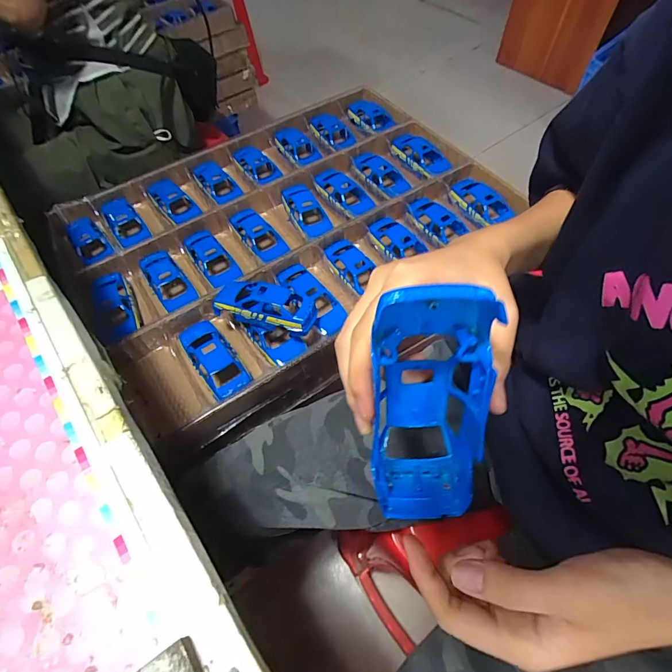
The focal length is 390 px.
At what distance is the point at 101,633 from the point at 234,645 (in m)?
0.063

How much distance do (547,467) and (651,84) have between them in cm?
28.7

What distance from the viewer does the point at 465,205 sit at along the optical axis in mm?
641

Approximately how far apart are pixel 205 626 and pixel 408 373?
158mm

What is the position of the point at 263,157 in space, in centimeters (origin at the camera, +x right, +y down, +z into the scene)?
(-12.9, -31.9, 70.6)

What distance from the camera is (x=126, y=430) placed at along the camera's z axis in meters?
0.239

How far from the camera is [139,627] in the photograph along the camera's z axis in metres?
0.188

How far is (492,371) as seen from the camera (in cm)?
17.1

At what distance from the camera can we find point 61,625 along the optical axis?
18.6cm

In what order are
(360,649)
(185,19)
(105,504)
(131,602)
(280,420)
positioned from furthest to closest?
(185,19) > (360,649) > (280,420) > (105,504) > (131,602)

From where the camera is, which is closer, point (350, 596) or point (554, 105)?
point (350, 596)

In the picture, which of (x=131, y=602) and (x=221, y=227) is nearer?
(x=131, y=602)

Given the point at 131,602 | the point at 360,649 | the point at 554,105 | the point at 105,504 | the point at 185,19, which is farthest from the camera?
the point at 554,105

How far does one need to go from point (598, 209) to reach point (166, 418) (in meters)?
0.482

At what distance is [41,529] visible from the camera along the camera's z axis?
20.9cm

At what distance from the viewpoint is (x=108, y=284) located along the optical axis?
21.67 inches

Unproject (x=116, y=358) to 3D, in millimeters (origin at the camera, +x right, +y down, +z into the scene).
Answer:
(-291, 29, 524)

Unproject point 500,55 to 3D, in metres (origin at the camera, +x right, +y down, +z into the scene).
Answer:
(0.780, -1.330, 1.872)

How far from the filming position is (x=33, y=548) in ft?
0.671

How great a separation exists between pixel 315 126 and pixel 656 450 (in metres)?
0.722

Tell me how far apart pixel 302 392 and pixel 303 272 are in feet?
0.562

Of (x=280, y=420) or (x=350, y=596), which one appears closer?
(x=280, y=420)

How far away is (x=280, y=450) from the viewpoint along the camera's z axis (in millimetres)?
427
